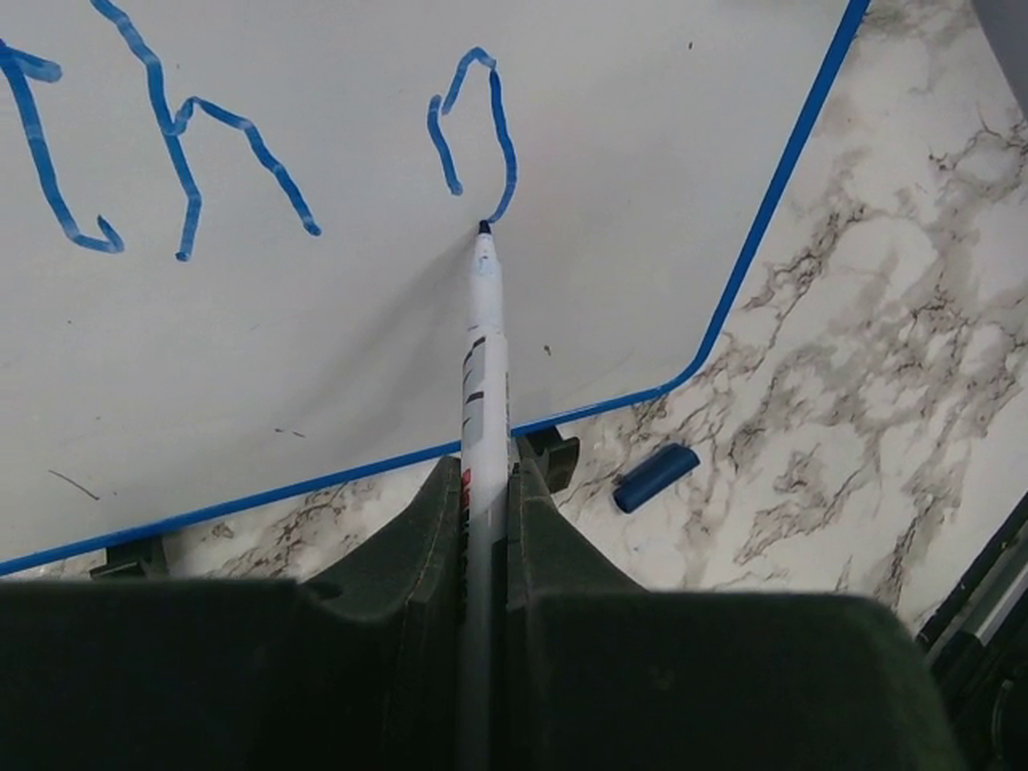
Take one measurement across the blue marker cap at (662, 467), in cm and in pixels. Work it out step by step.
Actual size ≈ 4.1 cm
Endpoints: (616, 501), (689, 449)
Apparent size = √((689 - 616)² + (501 - 449)²) = 90 px
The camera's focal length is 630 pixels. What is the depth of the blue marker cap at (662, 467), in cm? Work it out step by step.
Depth = focal length × actual size / apparent size = 630 × 4.1 / 90 = 28.7 cm
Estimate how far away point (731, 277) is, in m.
0.211
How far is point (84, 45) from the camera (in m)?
0.099
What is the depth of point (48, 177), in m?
0.110
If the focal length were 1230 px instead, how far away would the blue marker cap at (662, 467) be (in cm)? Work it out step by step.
Depth = focal length × actual size / apparent size = 1230 × 4.1 / 90 = 56.0 cm
